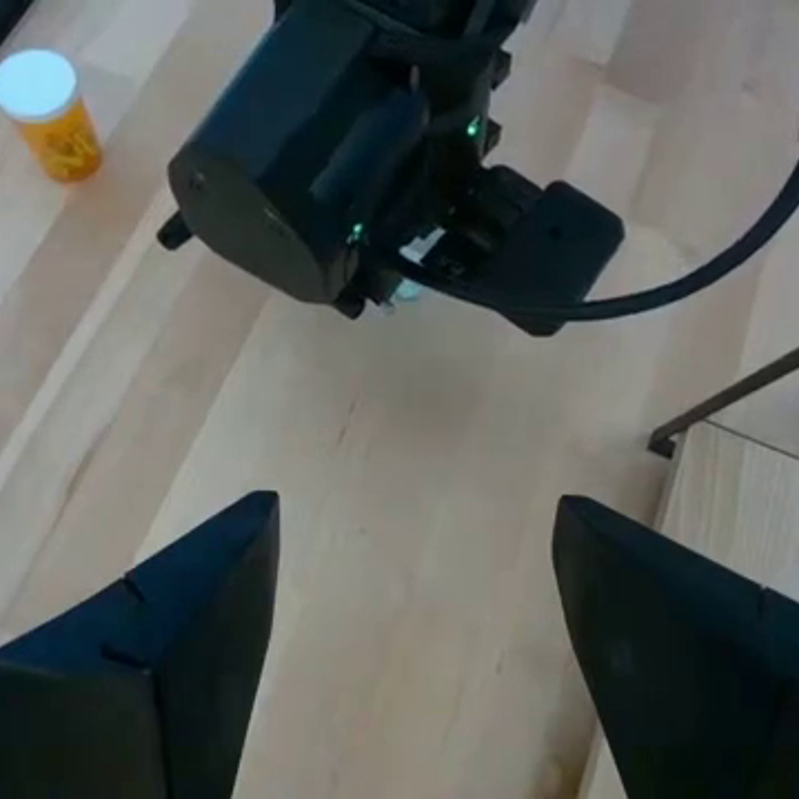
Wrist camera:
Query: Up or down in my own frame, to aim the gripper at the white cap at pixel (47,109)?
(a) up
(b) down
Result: (a)
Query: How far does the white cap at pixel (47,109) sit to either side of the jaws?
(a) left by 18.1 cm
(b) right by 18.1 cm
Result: (a)
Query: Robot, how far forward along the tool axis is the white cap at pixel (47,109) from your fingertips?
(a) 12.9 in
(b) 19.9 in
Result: (a)
